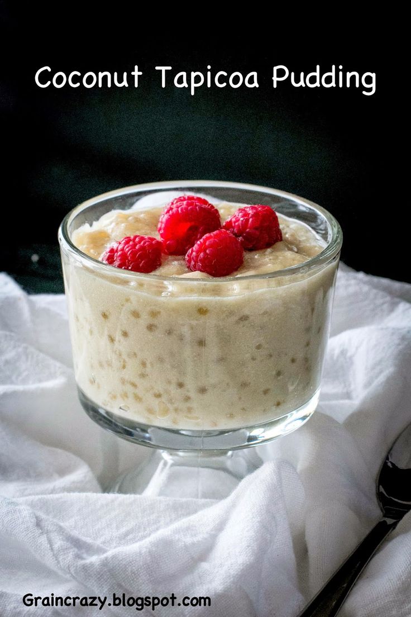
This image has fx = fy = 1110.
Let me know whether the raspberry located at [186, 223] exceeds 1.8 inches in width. No
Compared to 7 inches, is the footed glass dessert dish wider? No
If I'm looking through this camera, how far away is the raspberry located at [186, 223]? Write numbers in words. Fifteen inches
